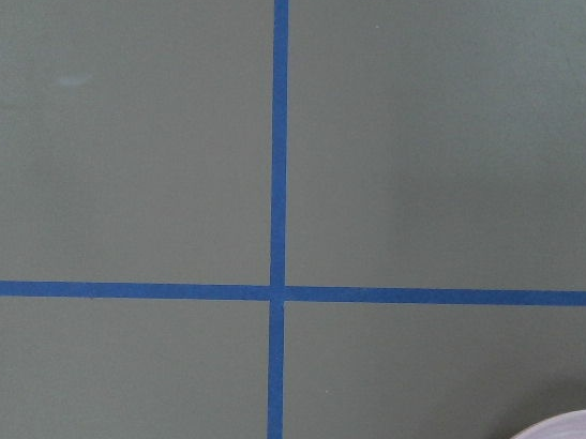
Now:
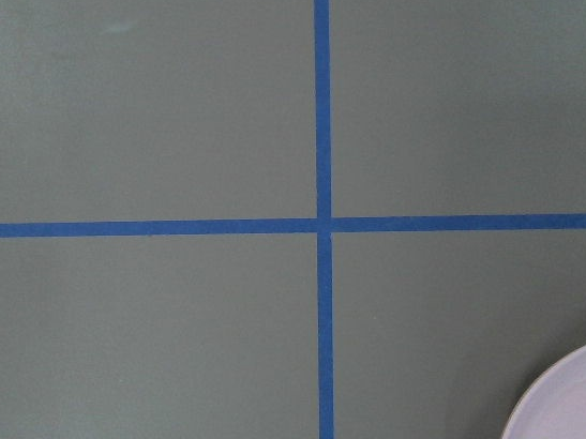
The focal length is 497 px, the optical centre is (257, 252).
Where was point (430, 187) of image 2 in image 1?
[383, 259]
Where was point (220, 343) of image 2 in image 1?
[162, 416]
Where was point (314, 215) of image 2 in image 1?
[267, 283]
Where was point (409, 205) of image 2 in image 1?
[363, 275]
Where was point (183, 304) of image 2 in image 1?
[125, 373]
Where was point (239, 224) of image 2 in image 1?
[189, 289]
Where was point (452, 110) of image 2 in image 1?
[405, 184]
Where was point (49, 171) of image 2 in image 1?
out of view
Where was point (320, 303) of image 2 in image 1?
[271, 375]
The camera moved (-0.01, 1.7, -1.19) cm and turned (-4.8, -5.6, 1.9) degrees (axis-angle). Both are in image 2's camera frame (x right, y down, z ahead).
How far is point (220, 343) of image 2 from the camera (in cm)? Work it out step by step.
Match in image 1: (162, 416)
Lens distortion: small
Without the rotation = (162, 416) rotated by (4.8, 5.6, -1.9) degrees = (218, 371)
Parallax in y = 371 - 343 = 28 px
Pixels from centre = 371 - 252 = 119 px
Depth = (focal length × move down - pixels from centre × move ahead) / parallax = (497 × 1.7 - 119 × (-1.19)) / 28 = (844.9 - (-141.61)) / 28 = 986.51 / 28 = 35.2 cm
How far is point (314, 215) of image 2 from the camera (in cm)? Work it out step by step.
Match in image 1: (267, 283)
Lens distortion: small
Without the rotation = (267, 283) rotated by (4.8, 5.6, -1.9) degrees = (316, 240)
Parallax in y = 240 - 215 = 25 px
Pixels from centre = 240 - 252 = -12 px
Depth = (focal length × move down - pixels from centre × move ahead) / parallax = (497 × 1.7 - (-12) × (-1.19)) / 25 = (844.9 - 14.28) / 25 = 830.62 / 25 = 33.2 cm
